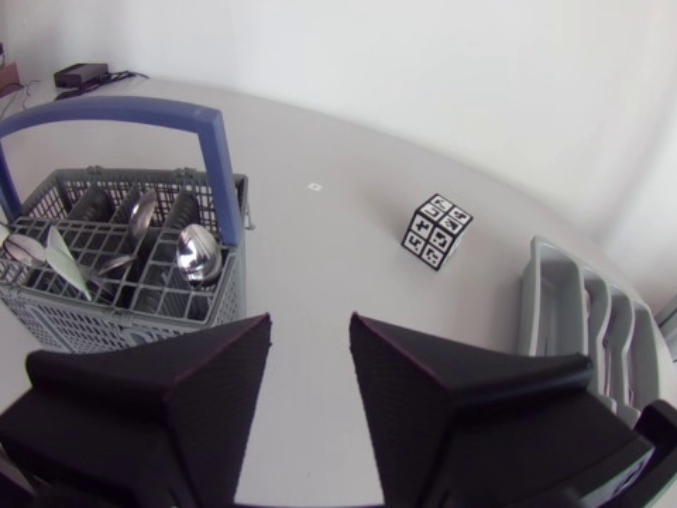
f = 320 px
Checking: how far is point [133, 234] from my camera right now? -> 7.2 inches.
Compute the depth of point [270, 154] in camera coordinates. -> 20.1 inches.
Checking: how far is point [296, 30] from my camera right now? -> 22.2 inches.
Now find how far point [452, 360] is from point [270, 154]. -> 20.0 inches.
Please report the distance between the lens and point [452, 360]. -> 2.3 inches.
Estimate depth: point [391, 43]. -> 20.7 inches.
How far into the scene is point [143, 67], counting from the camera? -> 28.9 inches.
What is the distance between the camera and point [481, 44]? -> 18.2 inches.
